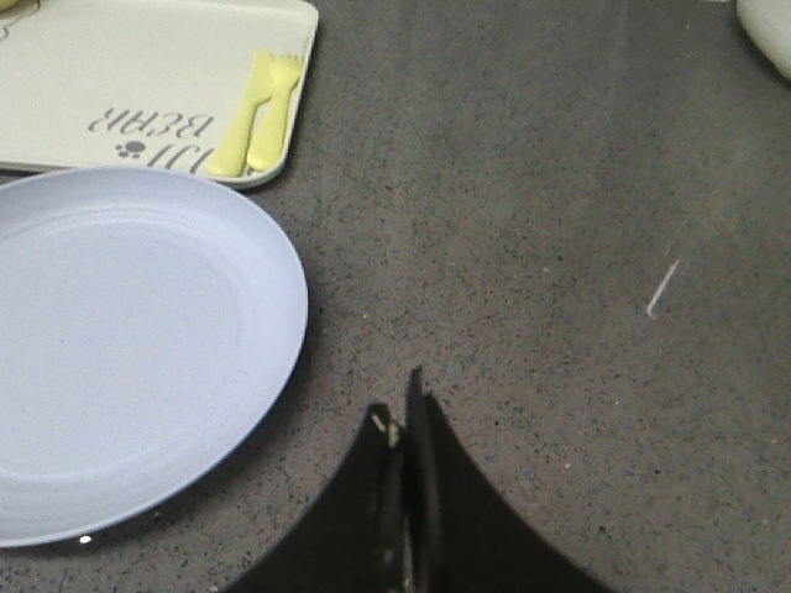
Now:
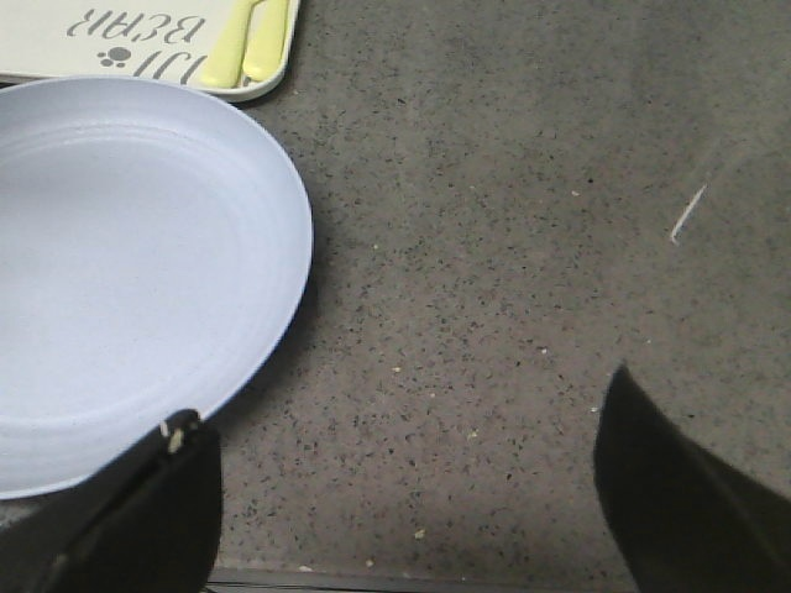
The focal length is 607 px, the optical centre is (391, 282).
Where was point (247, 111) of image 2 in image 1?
[250, 197]
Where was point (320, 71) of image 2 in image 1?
[316, 162]
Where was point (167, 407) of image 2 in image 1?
[169, 463]
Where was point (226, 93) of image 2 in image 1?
[231, 181]
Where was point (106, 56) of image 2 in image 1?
[123, 148]
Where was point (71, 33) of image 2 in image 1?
[92, 129]
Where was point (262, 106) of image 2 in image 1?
[264, 193]
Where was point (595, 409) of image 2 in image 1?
[568, 466]
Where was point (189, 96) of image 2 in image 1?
[197, 184]
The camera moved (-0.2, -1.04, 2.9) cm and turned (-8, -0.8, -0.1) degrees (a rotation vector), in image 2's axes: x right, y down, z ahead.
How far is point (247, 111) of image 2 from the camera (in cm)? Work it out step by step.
Match in image 1: (250, 197)
Lens distortion: small
Corrected for the turn = (250, 197) rotated by (8, 0.8, 0.1) degrees = (255, 108)
Shift in x = 255 - 247 = 8 px, too small to triangulate
Depth by eye ≈ 37.2 cm
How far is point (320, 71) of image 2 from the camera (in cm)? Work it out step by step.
Match in image 1: (316, 162)
Lens distortion: small
Corrected for the turn = (316, 162) rotated by (8, 0.8, 0.1) degrees = (322, 71)
Shift in x = 322 - 320 = 2 px, too small to triangulate
Depth by eye ≈ 39.6 cm
